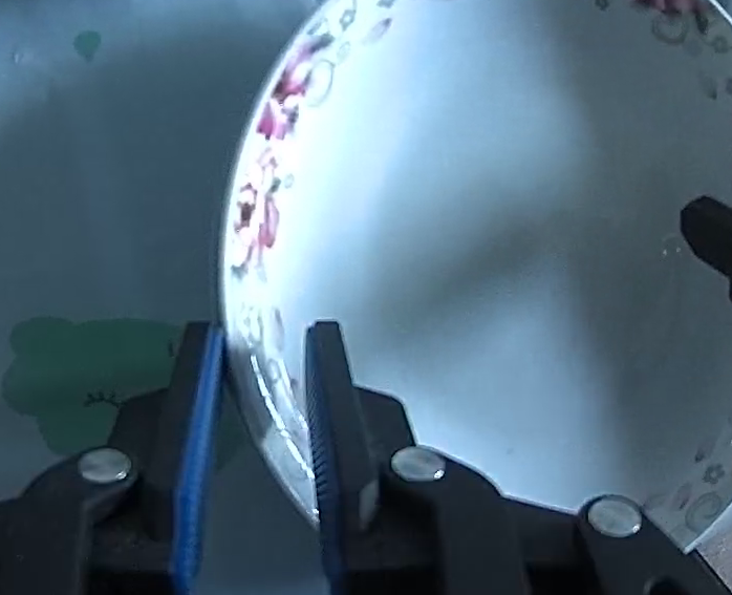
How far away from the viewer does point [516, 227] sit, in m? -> 0.172
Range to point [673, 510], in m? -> 0.160
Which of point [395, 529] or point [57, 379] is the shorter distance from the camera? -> point [395, 529]
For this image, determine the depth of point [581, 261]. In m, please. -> 0.177
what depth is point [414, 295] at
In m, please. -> 0.165
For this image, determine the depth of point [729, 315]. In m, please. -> 0.175
